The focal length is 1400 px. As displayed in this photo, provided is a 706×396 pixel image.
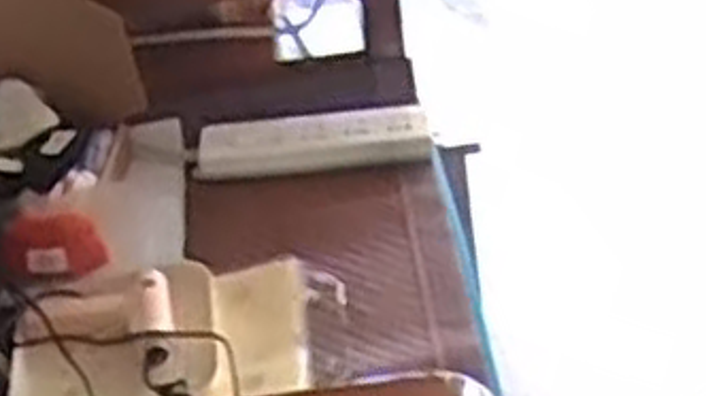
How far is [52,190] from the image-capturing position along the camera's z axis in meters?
1.223

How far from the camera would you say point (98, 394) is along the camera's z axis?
107.6cm

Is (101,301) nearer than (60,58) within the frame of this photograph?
Yes

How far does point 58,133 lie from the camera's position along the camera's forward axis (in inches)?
48.60

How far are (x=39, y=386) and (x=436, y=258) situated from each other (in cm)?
33.7

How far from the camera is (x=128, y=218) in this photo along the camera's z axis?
121.6 centimetres

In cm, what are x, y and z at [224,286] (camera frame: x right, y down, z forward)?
(-10.5, 7.2, 115.3)

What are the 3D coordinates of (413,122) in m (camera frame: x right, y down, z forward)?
(0.056, -0.070, 1.291)

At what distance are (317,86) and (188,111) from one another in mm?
128

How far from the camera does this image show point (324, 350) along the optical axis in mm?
1110

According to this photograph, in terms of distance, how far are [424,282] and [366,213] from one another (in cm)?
11.2

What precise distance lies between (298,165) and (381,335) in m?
0.238

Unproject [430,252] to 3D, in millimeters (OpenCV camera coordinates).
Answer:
(65, 45, 1180)

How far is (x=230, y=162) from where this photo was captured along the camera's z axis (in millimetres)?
1286

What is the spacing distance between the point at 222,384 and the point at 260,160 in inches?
10.82

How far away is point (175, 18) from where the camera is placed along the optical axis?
140.1cm

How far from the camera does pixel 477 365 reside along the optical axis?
1.087 metres

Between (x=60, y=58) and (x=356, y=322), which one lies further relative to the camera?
(x=60, y=58)

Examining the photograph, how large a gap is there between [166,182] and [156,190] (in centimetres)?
2.1

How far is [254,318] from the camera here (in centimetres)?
113.0
